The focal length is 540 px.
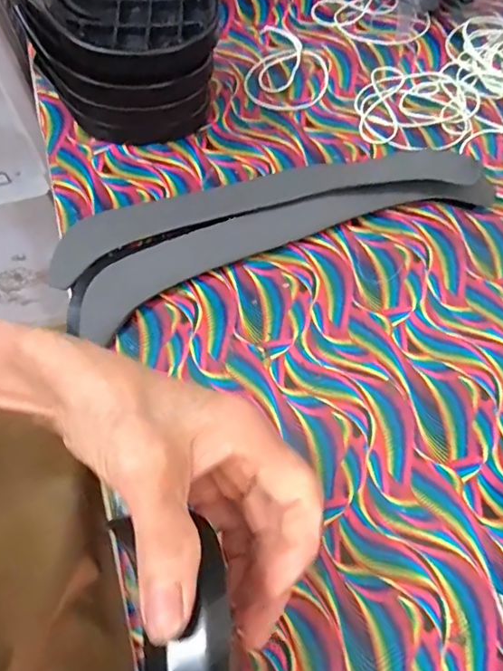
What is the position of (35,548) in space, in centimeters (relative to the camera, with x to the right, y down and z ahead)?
(-13.9, 13.6, 35.1)

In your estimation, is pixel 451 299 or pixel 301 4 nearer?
pixel 451 299

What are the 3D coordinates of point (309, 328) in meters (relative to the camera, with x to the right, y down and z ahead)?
(0.038, -0.005, 0.347)

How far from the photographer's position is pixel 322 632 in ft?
0.900

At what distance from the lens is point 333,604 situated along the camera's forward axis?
28.1 cm

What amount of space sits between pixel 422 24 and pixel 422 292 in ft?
0.940

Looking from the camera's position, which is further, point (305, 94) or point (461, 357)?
point (305, 94)

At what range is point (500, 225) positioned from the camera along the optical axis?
0.382 metres

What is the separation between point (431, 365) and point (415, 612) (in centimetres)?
13.7

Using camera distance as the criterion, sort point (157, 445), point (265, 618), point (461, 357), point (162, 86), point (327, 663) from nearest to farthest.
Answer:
point (157, 445)
point (265, 618)
point (327, 663)
point (461, 357)
point (162, 86)

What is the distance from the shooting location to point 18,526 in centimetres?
36.3

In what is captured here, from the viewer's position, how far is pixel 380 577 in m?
0.285

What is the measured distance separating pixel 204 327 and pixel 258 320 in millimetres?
35

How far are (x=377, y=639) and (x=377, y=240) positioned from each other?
0.242 meters

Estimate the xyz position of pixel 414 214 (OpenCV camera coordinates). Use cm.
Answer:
(11.7, -8.7, 38.2)

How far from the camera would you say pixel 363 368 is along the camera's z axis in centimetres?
33.5

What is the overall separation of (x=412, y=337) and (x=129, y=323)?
18.1 cm

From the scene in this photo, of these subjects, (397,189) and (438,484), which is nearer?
(438,484)

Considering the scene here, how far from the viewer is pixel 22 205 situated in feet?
2.549

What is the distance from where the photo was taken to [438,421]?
1.047 ft

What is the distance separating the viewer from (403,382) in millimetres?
331

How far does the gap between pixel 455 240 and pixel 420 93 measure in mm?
149

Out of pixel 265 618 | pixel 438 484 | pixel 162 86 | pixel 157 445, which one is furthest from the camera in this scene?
pixel 162 86
